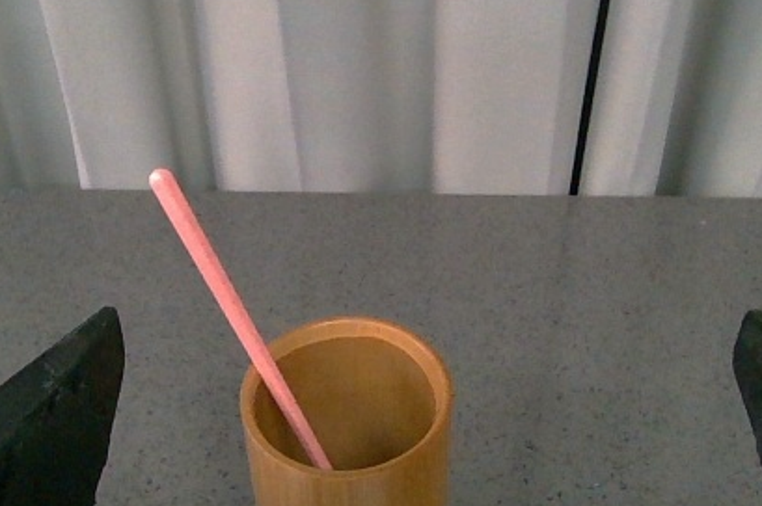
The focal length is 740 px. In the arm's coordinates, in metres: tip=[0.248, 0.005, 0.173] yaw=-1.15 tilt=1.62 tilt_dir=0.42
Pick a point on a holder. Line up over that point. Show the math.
Holder: pixel (349, 479)
Going straight down, the gripper lands: below the picture
Gap right in the picture ≈ -0.015 m
Gap up in the picture ≈ 0.092 m
Picture right, in the arm's axes = (cos(yaw), sin(yaw)) = (cos(-1.15), sin(-1.15)) = (0.408, -0.913)
Picture up, in the arm's axes = (-sin(yaw), cos(yaw)) = (0.913, 0.408)
Move = gap right · picture right + gap up · picture up = -0.015 · (0.408, -0.913) + 0.092 · (0.913, 0.408) = (0.078, 0.051) m
Goal = tip + move = (0.248, 0.005) + (0.078, 0.051) = (0.326, 0.056) m
Length of the move = √(0.078² + 0.051²) = 0.093 m
Already lined up (within 0.02 m)? 0.093 ≥ 0.02, so no
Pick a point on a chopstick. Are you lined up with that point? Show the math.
Chopstick: pixel (233, 311)
Going straight down, the gripper lands: below the picture
Gap right in the picture ≈ -0.053 m
Gap up in the picture ≈ 0.124 m
Picture right, in the arm's axes = (cos(yaw), sin(yaw)) = (cos(-1.15), sin(-1.15)) = (0.408, -0.913)
Picture up, in the arm's axes = (-sin(yaw), cos(yaw)) = (0.913, 0.408)
Move = gap right · picture right + gap up · picture up = -0.053 · (0.408, -0.913) + 0.124 · (0.913, 0.408) = (0.092, 0.099) m
Goal = tip + move = (0.248, 0.005) + (0.092, 0.099) = (0.340, 0.104) m
Length of the move = √(0.092² + 0.099²) = 0.135 m
Lined up (within 0.02 m)? 0.135 ≥ 0.02, so no
